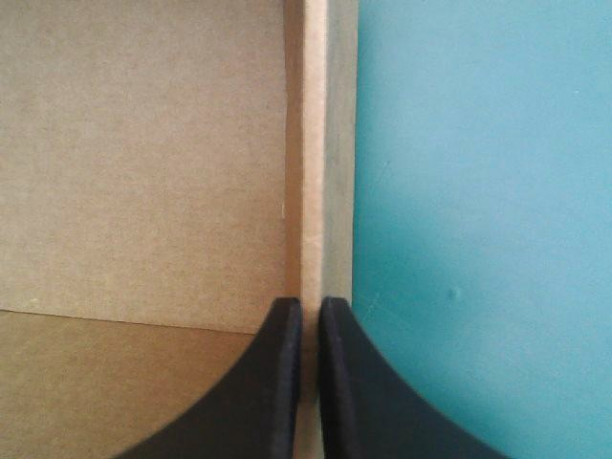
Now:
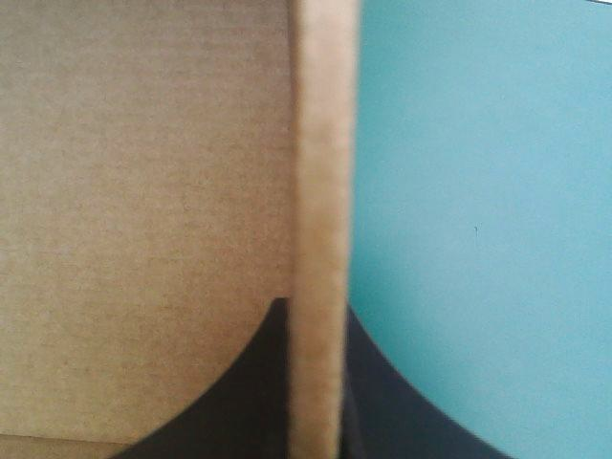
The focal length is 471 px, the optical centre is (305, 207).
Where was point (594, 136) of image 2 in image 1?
out of view
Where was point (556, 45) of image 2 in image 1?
out of view
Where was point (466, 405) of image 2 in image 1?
[497, 198]
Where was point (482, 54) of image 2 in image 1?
out of view
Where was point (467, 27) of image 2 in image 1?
out of view
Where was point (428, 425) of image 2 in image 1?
on the gripper
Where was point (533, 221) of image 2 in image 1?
out of view
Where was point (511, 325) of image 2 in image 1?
[569, 73]
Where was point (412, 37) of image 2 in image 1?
out of view
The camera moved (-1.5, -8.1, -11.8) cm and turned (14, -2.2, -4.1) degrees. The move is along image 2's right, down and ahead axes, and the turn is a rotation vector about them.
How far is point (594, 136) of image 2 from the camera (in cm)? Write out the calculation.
Same point in image 1: out of view, so can't triangulate
Estimated depth ≈ 35.5 cm
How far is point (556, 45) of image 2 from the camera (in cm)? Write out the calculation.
Same point in image 1: out of view, so can't triangulate
Estimated depth ≈ 38.0 cm
